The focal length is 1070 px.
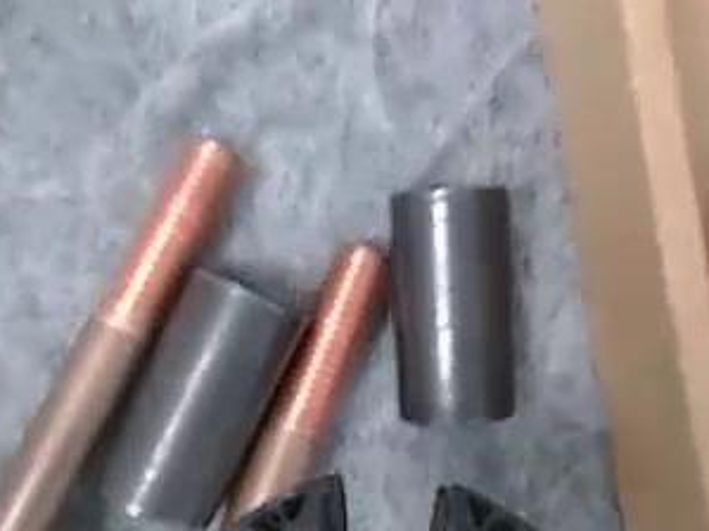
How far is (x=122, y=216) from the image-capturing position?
0.168 m

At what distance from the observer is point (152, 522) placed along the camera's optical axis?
16.9cm

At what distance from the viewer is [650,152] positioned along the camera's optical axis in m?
0.134

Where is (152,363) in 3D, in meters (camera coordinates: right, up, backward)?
(-0.030, -0.015, -0.159)

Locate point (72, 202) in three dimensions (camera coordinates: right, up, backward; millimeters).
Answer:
(-43, 9, -167)

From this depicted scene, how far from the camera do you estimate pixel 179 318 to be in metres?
0.159

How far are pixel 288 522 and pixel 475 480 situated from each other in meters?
0.063

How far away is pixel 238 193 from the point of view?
17.2 centimetres

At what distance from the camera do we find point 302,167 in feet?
0.569

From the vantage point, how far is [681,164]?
134 millimetres

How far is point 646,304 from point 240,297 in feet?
0.188

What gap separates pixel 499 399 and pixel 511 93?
0.172 ft

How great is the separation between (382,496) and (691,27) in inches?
3.67

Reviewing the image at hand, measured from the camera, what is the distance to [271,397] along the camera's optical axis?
0.162 metres

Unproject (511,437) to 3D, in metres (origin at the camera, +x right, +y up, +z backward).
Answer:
(0.026, -0.029, -0.179)

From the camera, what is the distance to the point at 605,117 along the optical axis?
5.82 inches

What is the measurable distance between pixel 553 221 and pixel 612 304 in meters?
0.024
